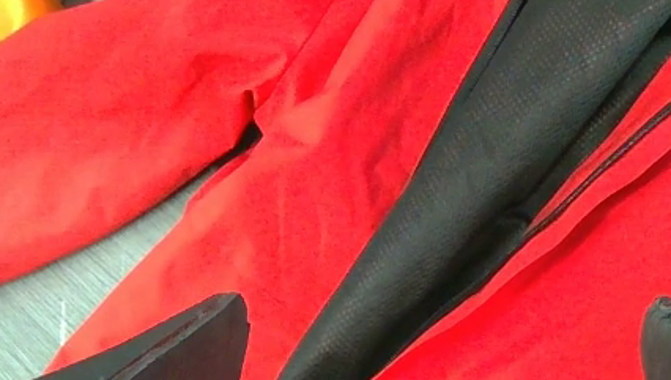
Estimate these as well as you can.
<question>Determine the distance from point (356, 96) to point (408, 361). Report lengths in cm. Leave out the unit.</question>
<answer>13.3</answer>
<question>Determine the distance from point (485, 379) to point (479, 286). Report lengths in cm. Leave out the unit.</question>
<answer>4.3</answer>
<question>Determine the distance from point (237, 26) to point (641, 232). Report lengths in cm. Leave out the unit.</question>
<answer>24.0</answer>
<question>From where this photo was taken, how far away is point (641, 232), in cm? Leave out the unit.</question>
<answer>28.3</answer>
